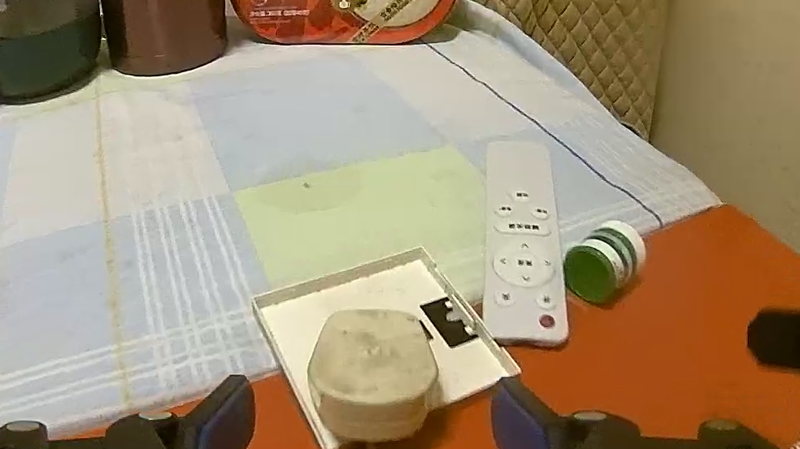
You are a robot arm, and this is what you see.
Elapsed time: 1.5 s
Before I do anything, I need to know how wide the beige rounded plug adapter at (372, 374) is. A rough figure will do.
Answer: around 4 centimetres
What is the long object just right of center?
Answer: A white remote control
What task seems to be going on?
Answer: The gripper seems to be placing the beige object in the white tray or picking it up from there.
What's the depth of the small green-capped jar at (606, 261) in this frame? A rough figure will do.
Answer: around 27 centimetres
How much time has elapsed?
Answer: 1.5 seconds
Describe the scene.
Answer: A table with an orange-red surface is partly covered by a checked cloth in pale blue, white and green. A shallow white tray with a beige rounded object sits near the front, with a white remote control and a small green and white cylinder to its right. Dark containers and a red package stand at the back, near a tan quilted surface.
